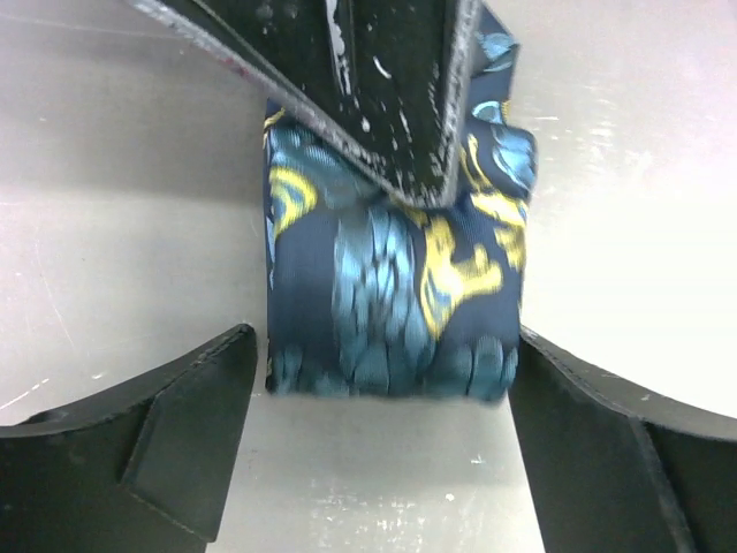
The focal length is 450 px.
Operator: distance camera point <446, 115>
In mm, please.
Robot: ~98 mm
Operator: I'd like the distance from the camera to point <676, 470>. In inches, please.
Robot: ~2.4 in
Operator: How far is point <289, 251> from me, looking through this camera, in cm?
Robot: ~10.4 cm
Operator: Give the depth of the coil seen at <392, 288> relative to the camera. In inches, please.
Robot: ~4.1 in
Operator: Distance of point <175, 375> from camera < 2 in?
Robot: No
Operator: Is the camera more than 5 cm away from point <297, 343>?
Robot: Yes
